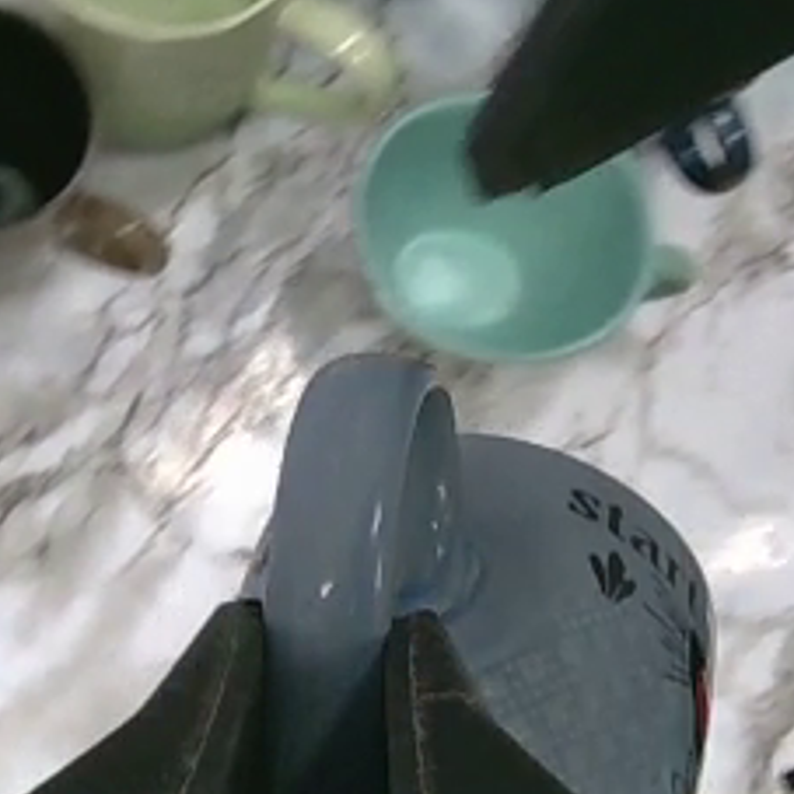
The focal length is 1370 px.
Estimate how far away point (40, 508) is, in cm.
42.7
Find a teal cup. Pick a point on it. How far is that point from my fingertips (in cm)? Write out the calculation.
Where the fingertips would meet: at (331, 637), depth ~ 14.9 cm
Teal cup: at (533, 274), depth ~ 46.8 cm
Ahead = object depth - fingertip depth = 46.8 - 14.9 = 31.9 cm
Right of the fingertips ~ 5.5 cm
Down from the fingertips ~ -8.3 cm
Straight-line distance = sqrt(ahead**2 + right**2 + down**2) = sqrt(31.9**2 + 5.5**2 + (-8.3)**2) = 33.4 cm
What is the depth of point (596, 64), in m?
0.156
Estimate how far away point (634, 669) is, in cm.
16.8
